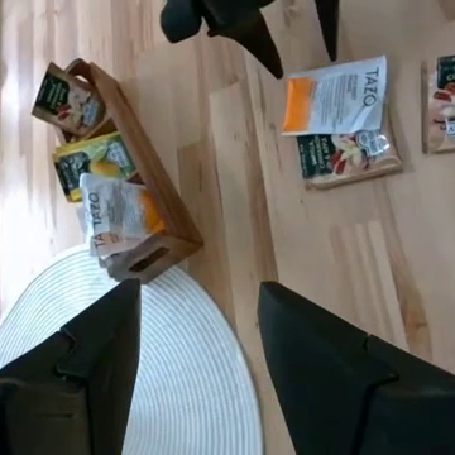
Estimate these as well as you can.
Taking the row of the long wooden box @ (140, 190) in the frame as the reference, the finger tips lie below it.
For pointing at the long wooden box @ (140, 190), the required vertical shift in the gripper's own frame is down.
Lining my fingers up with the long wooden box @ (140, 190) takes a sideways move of 39 millimeters to the left.
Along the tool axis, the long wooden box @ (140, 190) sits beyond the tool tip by 286 millimeters.
